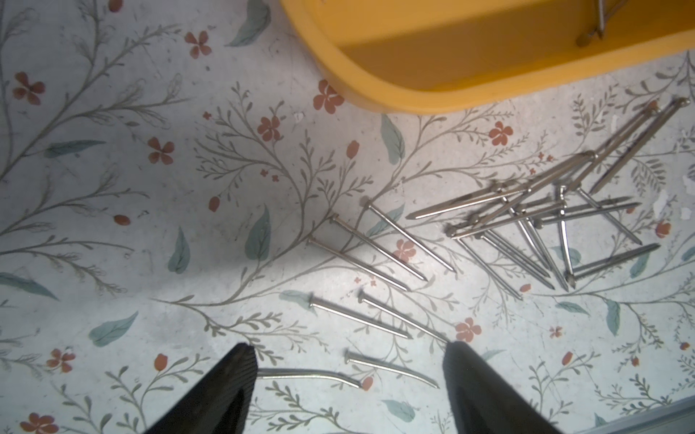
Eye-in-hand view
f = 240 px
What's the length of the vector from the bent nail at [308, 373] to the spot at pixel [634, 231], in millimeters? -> roughly 240 millimeters
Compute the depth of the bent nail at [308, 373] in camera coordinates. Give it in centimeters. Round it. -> roughly 16 centimeters
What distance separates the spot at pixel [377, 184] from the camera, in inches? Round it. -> roughly 6 inches
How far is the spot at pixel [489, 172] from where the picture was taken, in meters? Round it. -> roughly 0.15 meters
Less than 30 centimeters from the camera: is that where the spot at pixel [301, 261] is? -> yes
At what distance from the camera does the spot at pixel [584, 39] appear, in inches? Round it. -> roughly 5 inches
